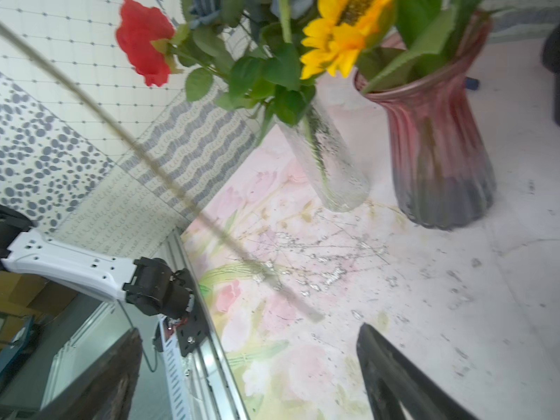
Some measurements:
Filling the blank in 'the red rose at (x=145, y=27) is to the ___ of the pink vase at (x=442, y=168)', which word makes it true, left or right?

left

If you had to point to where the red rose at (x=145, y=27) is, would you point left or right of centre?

left

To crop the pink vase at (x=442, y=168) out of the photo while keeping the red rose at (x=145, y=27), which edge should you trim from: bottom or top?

bottom

